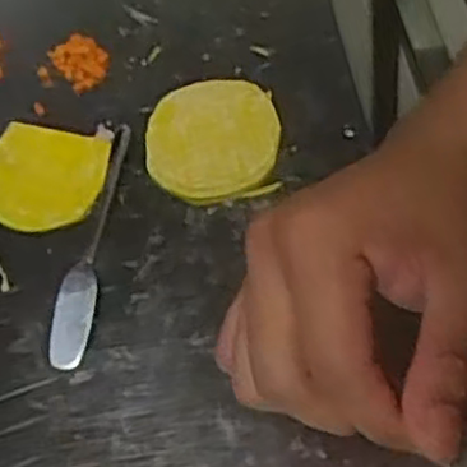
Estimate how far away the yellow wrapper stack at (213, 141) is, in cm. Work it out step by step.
Opposite edges: (145, 141), (280, 141)
Real size ≈ 7.2 cm
Size in pixels = 280 - 145 = 135 px
Focal length ≈ 890 px
Distance from the camera = focal length × real size / size in pixels = 890 × 7.2 / 135 = 47.5 cm
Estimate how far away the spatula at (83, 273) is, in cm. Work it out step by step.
Opposite edges: (120, 126), (71, 371)
Real size ≈ 12.6 cm
Size in pixels = √((120 - 71)² + (371 - 126)²) = 250 px
Distance from the camera = focal length × real size / size in pixels = 890 × 12.6 / 250 = 44.9 cm
